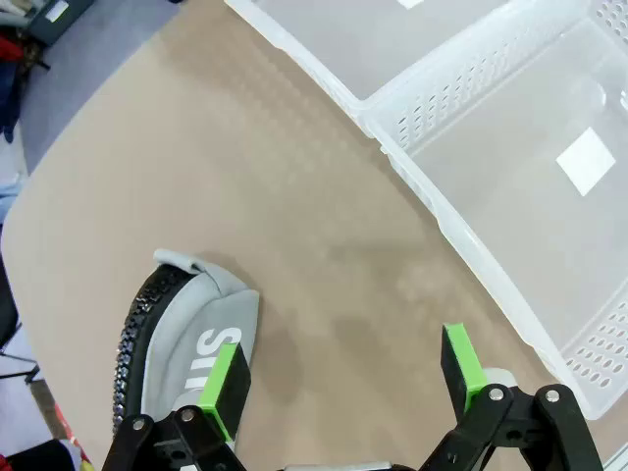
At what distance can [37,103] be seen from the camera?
65.94 inches

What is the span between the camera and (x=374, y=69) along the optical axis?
256mm

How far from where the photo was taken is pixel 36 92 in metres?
1.701

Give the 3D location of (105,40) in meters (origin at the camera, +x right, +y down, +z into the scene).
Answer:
(-1.222, -1.163, 1.572)

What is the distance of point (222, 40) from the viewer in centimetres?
29.4

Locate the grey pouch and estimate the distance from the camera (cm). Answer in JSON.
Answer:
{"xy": [197, 335], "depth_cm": 20.4}

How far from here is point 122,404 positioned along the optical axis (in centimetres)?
16.7

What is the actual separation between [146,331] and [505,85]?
301 millimetres

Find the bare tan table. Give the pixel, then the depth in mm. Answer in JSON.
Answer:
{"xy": [295, 217], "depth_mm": 260}

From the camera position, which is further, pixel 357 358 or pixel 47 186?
pixel 47 186

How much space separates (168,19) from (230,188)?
5.792 ft

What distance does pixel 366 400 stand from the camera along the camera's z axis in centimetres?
23.5

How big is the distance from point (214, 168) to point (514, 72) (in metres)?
0.257

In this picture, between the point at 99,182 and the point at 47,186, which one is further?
the point at 47,186

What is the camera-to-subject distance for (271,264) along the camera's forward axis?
260 mm

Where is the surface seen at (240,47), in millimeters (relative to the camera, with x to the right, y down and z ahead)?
(-69, -177, 288)

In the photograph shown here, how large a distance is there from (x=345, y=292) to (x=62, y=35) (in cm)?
276.8

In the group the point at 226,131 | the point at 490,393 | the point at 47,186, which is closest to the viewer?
the point at 490,393

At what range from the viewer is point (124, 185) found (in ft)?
0.980
